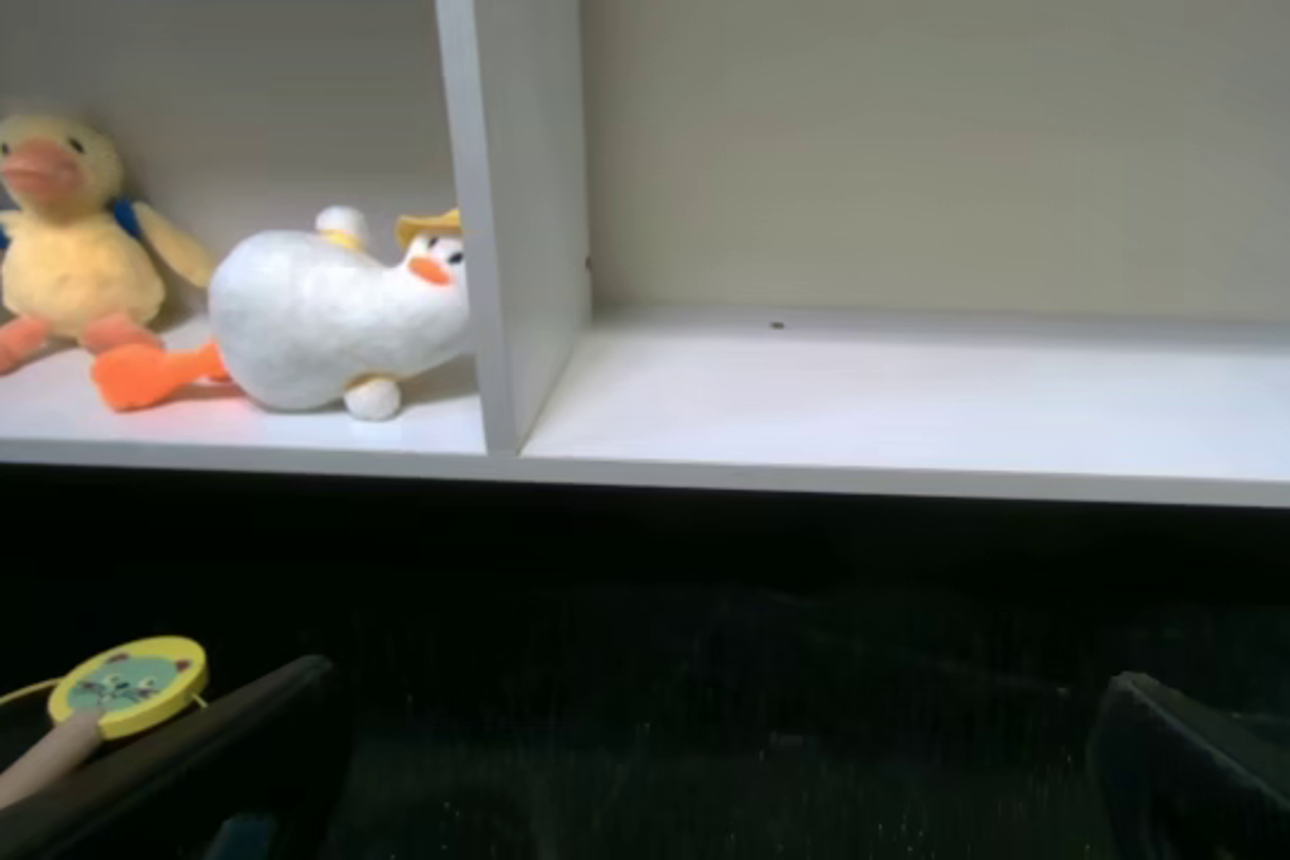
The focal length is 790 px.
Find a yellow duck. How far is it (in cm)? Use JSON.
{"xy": [82, 278], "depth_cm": 37.6}
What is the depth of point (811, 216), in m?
0.452
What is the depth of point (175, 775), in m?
0.069
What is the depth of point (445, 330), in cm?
32.7
